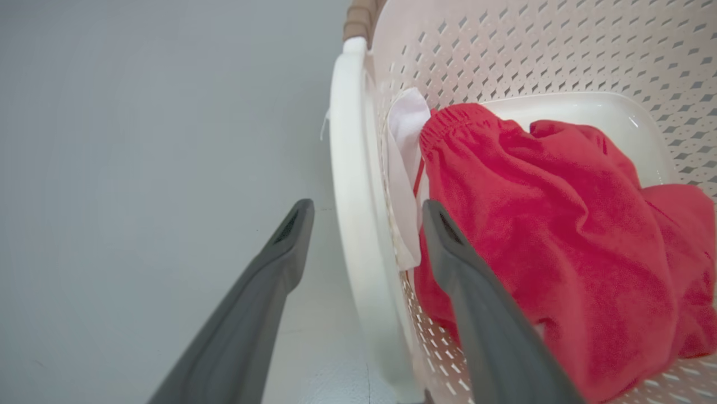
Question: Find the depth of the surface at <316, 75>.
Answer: Roughly 25.3 cm.

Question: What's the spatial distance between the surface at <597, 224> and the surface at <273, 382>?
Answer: Roughly 23.4 cm.

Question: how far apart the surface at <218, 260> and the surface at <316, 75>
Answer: Roughly 18.5 cm.

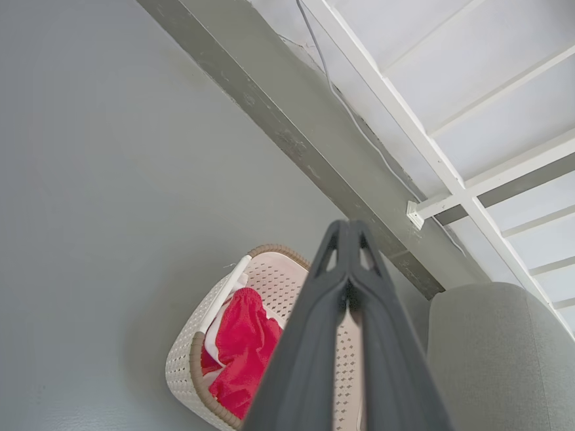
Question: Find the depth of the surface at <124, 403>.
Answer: Roughly 40.7 cm.

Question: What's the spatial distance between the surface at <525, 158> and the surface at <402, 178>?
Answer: Roughly 36.8 cm.

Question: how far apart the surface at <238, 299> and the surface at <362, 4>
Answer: Roughly 83.5 cm.

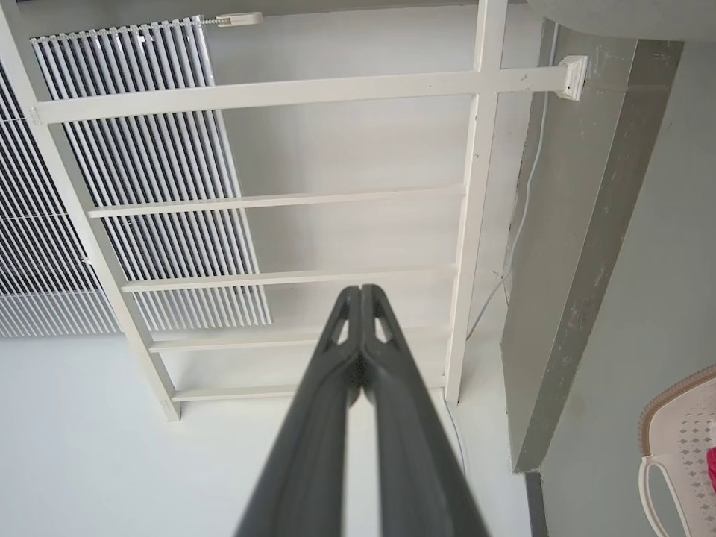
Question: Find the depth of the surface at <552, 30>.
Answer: Roughly 75.3 cm.

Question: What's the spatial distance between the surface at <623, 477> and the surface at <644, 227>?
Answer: Roughly 47.8 cm.

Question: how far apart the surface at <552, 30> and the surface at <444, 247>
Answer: Roughly 57.4 cm.

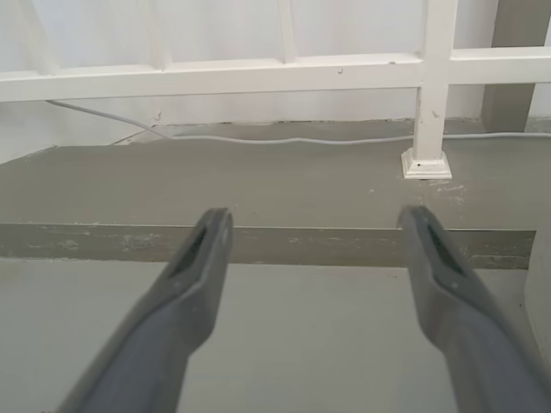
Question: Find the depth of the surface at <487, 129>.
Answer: Roughly 77.8 cm.

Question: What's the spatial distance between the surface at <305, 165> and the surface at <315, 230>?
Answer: Roughly 16.3 cm.

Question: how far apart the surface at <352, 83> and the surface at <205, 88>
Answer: Roughly 21.3 cm.

